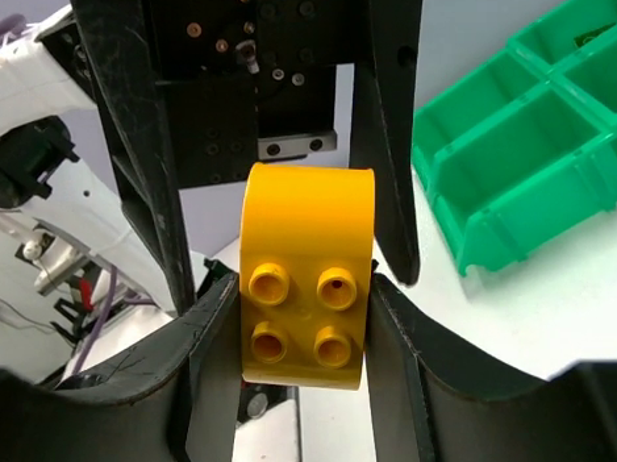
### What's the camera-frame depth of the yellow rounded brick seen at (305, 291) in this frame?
12.5 cm from the camera.

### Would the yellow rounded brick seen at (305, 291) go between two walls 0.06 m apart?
yep

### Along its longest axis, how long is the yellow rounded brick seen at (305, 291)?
5.6 cm end to end.

